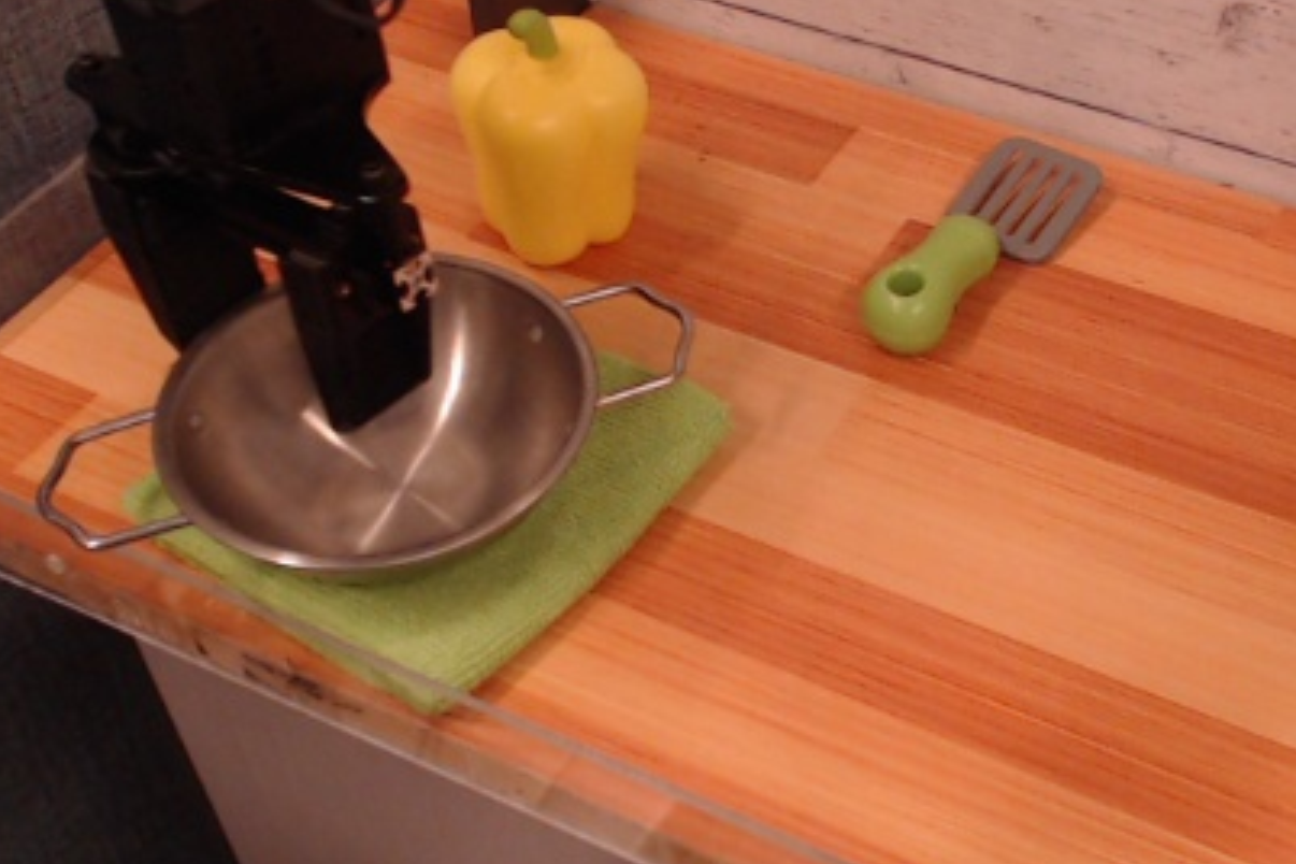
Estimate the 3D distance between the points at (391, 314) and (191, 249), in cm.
6.0
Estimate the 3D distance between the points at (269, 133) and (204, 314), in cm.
7.3
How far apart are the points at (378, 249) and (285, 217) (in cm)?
3.0
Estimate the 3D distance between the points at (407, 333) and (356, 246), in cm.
3.8
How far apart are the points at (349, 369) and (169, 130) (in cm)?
6.2
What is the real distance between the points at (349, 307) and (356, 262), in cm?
1.0
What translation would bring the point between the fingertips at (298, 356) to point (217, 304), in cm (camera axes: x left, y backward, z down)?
2.2, -1.1, -1.3
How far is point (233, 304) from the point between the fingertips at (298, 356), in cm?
2.8
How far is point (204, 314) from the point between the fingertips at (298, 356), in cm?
2.8
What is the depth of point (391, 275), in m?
0.404
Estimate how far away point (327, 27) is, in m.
0.414
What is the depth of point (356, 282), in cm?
40.8
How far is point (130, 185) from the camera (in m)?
0.437
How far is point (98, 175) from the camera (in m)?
0.436
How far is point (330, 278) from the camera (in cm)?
40.2
